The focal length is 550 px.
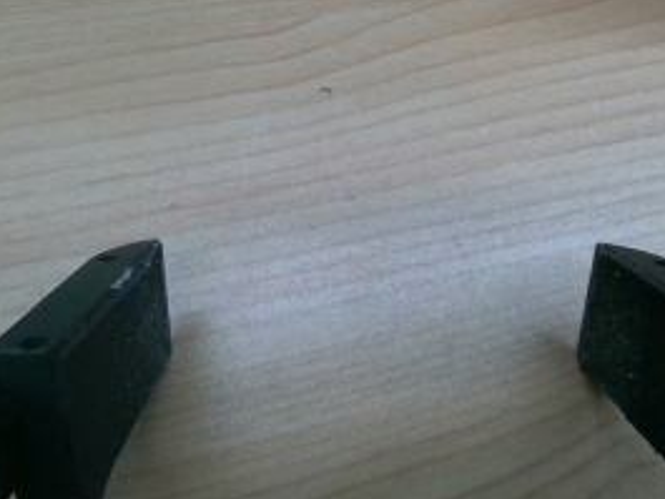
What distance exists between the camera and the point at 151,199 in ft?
0.38

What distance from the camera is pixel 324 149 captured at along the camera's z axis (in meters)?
0.12

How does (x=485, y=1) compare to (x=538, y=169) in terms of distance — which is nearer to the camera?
(x=538, y=169)

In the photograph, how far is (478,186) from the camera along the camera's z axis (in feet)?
0.39

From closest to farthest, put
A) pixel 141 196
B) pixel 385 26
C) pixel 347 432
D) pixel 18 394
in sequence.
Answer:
1. pixel 18 394
2. pixel 347 432
3. pixel 141 196
4. pixel 385 26

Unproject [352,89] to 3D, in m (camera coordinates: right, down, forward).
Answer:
(0.005, -0.039, 0.132)

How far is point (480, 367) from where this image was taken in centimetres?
10.1

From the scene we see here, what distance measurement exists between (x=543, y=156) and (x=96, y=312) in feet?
0.33

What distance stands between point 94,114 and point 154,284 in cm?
6.5

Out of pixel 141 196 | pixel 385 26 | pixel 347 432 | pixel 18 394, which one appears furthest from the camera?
pixel 385 26

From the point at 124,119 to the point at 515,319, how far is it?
0.10 metres

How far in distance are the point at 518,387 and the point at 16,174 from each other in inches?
4.48

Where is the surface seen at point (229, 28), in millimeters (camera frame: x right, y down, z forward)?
(-27, -58, 140)

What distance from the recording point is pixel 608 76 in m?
0.14

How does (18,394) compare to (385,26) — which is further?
(385,26)

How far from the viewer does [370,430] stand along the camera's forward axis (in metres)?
0.10

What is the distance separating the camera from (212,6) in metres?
0.14

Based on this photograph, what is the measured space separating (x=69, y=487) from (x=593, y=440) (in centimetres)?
8.3

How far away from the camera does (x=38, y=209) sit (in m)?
0.12

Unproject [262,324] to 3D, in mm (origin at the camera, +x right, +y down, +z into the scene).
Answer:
(-14, 14, 104)

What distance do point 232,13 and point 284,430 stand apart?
0.352ft

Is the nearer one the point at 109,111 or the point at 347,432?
the point at 347,432

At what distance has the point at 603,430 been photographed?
9.7 cm
